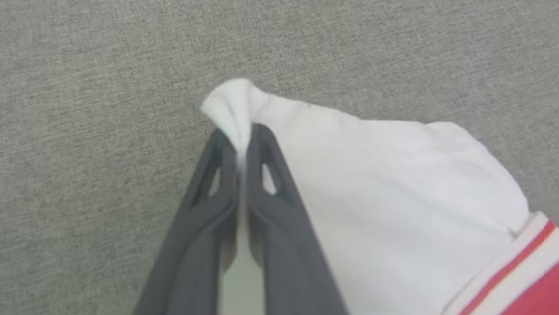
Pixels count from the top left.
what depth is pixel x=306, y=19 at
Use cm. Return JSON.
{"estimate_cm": 19.5}
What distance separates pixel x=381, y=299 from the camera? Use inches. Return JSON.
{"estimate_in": 6.1}
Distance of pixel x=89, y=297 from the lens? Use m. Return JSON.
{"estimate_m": 0.156}
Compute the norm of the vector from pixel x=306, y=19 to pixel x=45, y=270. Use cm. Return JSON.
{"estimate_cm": 14.8}
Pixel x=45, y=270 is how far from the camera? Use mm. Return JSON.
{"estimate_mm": 155}
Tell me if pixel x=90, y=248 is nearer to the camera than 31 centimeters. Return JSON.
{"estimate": true}
